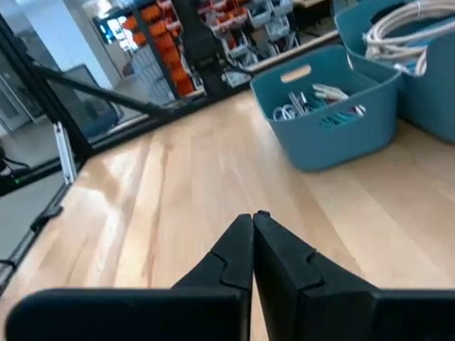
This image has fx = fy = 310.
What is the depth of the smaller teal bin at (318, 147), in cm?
29.9
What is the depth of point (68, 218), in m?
0.518
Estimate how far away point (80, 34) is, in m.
4.429
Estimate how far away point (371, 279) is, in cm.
22.4
